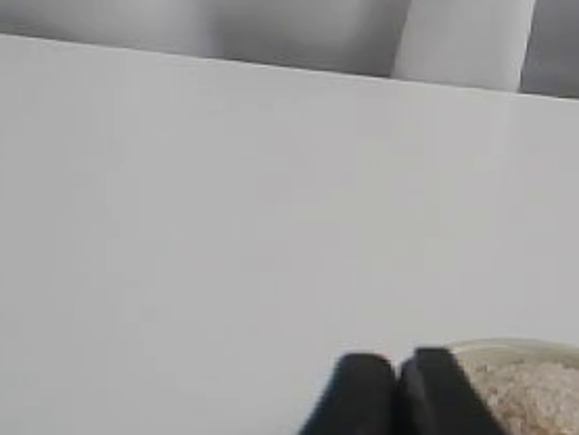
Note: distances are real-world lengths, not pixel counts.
line length the point at 396,128 to the point at 218,295 - 20.5 cm
the point at 517,335 camera distance - 43.4 cm
real distance the point at 9,76 to the point at 375,222 - 26.0 cm
distance from camera to the point at 220,93 - 64.5 cm
measured depth of the point at 9,76 - 64.3 cm
depth reading for the point at 396,128 - 61.8 cm
estimated depth of the point at 168,3 - 69.5 cm
